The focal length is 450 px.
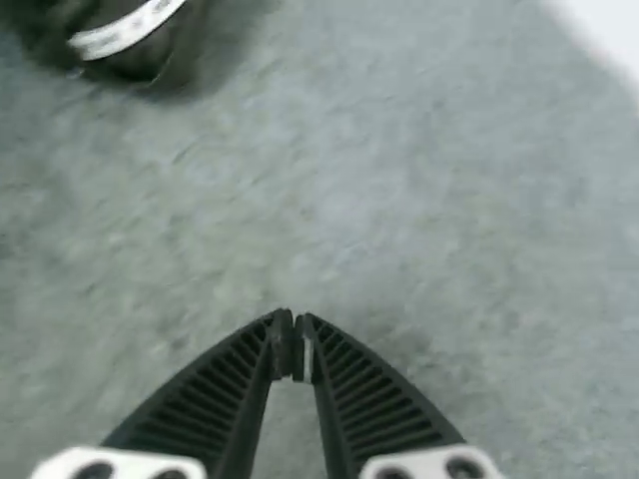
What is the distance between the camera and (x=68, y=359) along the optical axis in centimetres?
20.0

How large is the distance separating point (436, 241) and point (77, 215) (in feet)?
0.627

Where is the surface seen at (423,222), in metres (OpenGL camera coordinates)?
(0.057, 0.011, -0.269)

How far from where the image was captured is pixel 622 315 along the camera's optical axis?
313mm

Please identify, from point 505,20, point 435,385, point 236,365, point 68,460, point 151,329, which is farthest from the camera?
point 505,20

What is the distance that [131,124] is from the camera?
0.222 meters

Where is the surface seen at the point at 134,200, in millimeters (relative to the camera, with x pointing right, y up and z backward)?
(-93, 19, -217)

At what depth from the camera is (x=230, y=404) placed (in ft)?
0.305

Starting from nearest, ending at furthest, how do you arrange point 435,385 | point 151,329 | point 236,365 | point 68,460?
point 68,460, point 236,365, point 151,329, point 435,385

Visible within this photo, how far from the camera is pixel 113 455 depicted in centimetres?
7.2

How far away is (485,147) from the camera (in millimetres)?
294

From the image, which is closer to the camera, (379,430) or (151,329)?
(379,430)

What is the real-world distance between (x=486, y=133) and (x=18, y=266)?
10.73 inches

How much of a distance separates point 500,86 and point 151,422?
0.305 m

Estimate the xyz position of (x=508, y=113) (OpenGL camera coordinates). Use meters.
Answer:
(0.122, 0.086, -0.306)

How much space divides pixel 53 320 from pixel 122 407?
0.049 meters

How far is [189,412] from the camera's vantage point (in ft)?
0.289

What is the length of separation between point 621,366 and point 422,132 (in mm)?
208

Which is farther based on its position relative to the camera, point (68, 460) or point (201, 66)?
point (201, 66)

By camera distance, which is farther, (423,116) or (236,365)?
(423,116)

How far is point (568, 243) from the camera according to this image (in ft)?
1.005

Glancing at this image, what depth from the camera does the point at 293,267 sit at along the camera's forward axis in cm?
23.8

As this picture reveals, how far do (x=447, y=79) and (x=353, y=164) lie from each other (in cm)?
9.4
